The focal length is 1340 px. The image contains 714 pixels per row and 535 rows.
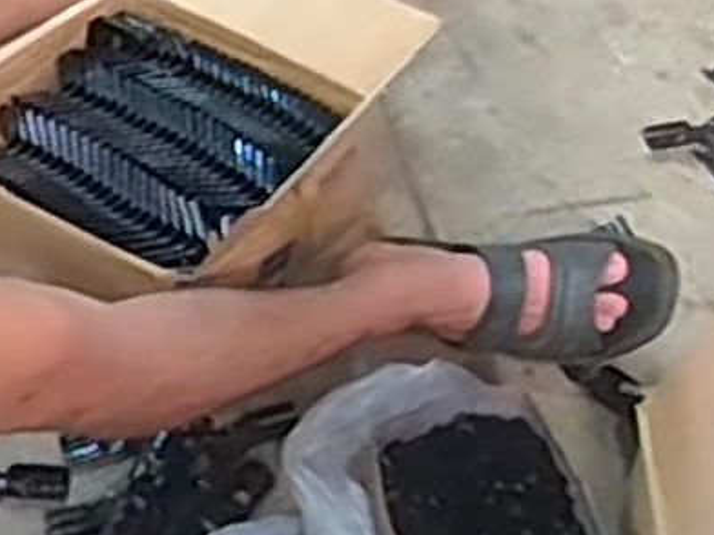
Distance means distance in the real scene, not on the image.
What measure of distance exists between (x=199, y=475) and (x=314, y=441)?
0.101 m

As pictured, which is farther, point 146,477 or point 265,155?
point 265,155

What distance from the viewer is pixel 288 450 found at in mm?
1062

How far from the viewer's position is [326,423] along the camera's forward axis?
1.067m

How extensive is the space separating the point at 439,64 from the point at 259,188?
35.7cm

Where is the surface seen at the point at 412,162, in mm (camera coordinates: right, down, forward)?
(58, -109, 1399)

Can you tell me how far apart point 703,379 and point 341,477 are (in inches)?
11.37

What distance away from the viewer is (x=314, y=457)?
3.490 ft

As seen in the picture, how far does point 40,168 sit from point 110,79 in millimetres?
137

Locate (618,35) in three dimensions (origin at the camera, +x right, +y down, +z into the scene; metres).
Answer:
(0.296, -0.264, 1.529)

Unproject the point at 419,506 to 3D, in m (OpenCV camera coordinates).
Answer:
(0.048, 0.184, 1.049)

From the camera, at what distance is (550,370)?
117.8cm

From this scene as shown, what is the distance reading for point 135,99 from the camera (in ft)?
4.179

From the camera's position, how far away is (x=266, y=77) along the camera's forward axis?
50.62 inches

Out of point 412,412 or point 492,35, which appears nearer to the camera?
point 412,412

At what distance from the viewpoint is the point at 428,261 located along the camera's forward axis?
1.128 meters

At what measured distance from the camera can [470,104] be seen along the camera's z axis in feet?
4.676

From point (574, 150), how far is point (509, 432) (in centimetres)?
42.4

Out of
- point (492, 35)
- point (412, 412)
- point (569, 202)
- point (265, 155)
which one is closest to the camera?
point (412, 412)

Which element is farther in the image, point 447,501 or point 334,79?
point 334,79

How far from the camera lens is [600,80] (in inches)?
57.99

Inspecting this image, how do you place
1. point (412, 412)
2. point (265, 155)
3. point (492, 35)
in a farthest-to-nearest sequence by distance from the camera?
point (492, 35) → point (265, 155) → point (412, 412)

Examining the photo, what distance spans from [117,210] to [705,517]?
558mm
